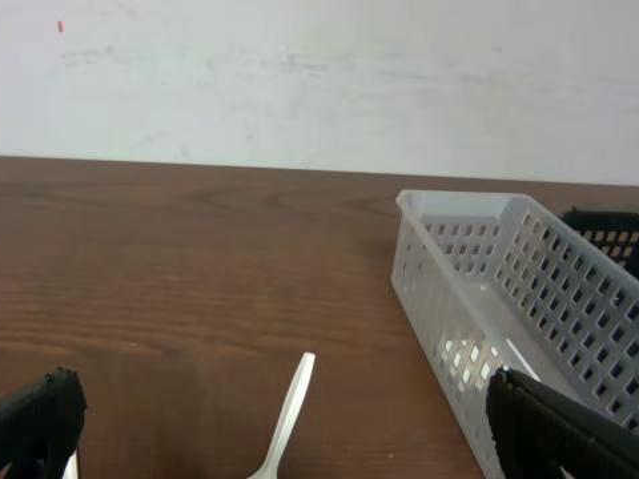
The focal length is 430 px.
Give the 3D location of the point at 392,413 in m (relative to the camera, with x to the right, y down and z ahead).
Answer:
(0.048, 0.118, 0.297)

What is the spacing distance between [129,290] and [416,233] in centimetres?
24.4

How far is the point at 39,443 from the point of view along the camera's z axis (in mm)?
76

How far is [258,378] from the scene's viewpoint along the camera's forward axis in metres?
0.304

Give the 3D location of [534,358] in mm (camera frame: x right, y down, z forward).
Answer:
(170, 95, 358)

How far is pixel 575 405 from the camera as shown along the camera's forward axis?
78 mm

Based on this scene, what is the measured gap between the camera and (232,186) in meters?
0.553

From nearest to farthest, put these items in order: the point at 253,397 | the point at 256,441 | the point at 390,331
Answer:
the point at 256,441 → the point at 253,397 → the point at 390,331

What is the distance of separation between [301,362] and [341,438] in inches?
2.53

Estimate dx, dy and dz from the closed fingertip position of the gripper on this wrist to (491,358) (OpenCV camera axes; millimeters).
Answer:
(104, 32, 153)

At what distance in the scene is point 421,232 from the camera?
33.3cm

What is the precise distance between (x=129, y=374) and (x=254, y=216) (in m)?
0.248

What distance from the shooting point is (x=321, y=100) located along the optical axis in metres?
0.572

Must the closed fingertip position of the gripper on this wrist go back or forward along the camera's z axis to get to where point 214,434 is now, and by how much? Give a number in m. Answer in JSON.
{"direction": "forward", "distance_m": 0.167}

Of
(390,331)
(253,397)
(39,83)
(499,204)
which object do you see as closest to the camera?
(253,397)

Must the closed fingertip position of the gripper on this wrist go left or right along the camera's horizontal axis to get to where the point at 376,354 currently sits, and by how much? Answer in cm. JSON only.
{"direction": "right", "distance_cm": 5.2}

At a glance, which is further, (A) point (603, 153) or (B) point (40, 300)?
(A) point (603, 153)

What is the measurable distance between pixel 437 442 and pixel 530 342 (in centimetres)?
14.2

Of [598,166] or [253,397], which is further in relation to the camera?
[598,166]

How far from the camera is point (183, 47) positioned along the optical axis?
0.511m

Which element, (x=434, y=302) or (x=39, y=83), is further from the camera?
(x=39, y=83)

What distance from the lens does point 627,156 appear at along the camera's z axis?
0.695 m

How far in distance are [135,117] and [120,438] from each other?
0.428m

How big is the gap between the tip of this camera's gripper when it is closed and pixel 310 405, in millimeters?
211

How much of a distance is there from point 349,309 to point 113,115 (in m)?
0.403

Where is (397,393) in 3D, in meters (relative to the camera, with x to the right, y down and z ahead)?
(0.054, 0.109, 0.312)

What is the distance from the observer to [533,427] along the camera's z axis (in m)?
0.083
